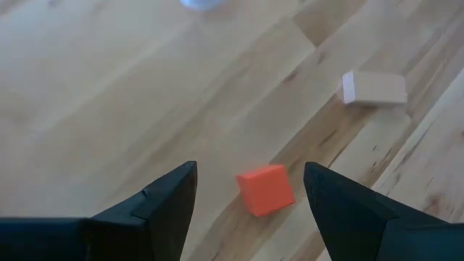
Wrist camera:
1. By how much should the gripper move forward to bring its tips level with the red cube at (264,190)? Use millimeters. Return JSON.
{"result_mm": 48}
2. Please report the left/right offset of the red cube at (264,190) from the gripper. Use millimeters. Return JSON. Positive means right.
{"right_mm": 12}
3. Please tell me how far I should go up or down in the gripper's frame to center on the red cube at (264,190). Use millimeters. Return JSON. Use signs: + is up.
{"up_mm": -41}
